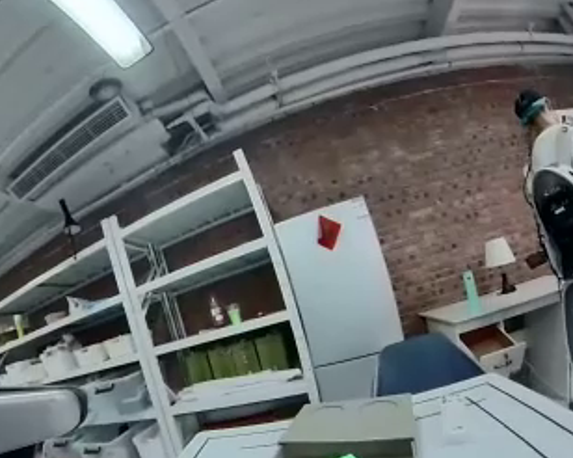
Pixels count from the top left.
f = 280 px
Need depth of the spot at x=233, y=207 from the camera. approximately 2.2m
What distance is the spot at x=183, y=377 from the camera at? approximately 2.0m
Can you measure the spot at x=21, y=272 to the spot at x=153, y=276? approximately 2.1m
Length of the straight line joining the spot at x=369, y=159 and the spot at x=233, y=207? approximately 1.2m
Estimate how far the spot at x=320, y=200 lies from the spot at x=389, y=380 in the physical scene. approximately 1.6m
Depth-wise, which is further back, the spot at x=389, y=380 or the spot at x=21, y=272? the spot at x=21, y=272
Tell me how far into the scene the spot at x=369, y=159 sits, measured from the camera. approximately 2.5m
